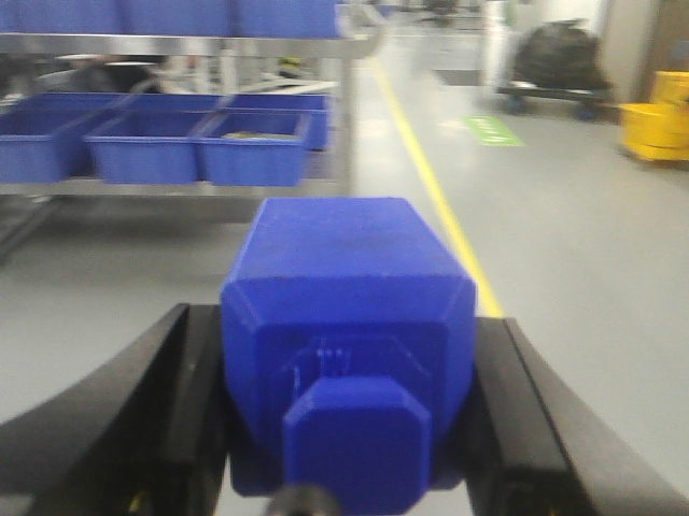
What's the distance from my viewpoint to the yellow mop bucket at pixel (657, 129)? About 305.0 cm.
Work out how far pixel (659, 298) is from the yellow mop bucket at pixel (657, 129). About 153.8 cm.
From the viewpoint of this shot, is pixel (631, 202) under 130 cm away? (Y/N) N.
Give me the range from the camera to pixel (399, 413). About 7.9 cm.
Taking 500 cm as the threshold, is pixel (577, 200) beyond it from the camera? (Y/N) N.
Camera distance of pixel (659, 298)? About 193.9 cm.
